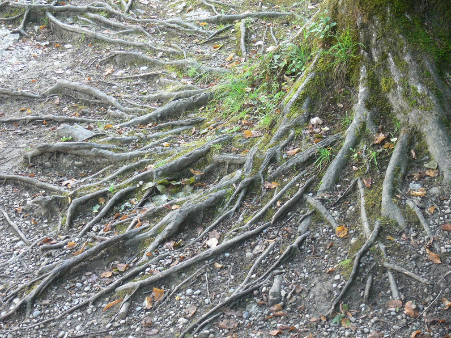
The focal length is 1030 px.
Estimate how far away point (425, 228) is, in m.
5.03
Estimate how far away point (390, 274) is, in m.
4.83
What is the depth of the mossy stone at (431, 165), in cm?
534.9
